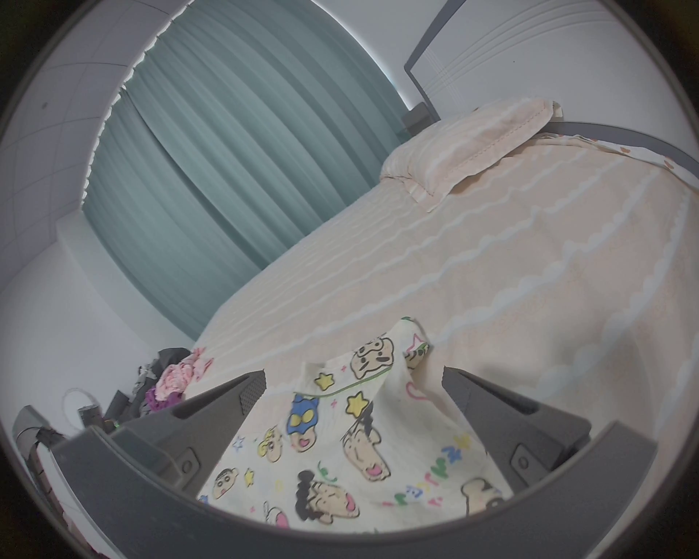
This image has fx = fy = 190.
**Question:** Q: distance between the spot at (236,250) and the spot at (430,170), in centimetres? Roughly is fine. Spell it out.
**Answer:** One hundred fifty-two centimetres.

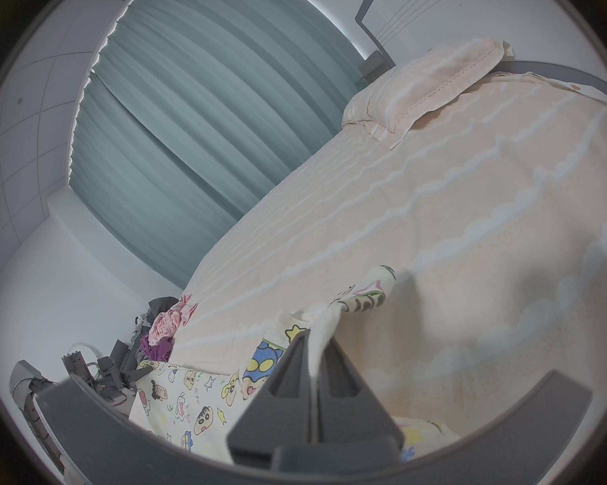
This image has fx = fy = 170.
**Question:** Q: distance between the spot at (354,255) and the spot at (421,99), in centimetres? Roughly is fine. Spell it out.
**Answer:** Thirty-five centimetres.

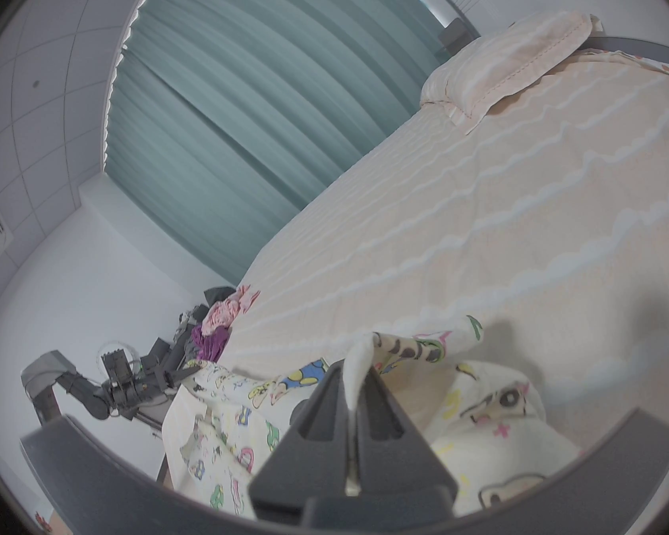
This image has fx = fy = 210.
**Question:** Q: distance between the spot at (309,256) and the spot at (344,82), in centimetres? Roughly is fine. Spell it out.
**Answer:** One hundred fifteen centimetres.

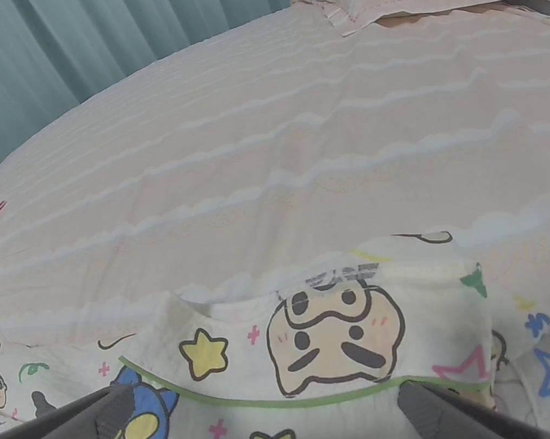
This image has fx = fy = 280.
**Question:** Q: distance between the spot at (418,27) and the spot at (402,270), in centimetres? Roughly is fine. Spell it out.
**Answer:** Forty-four centimetres.

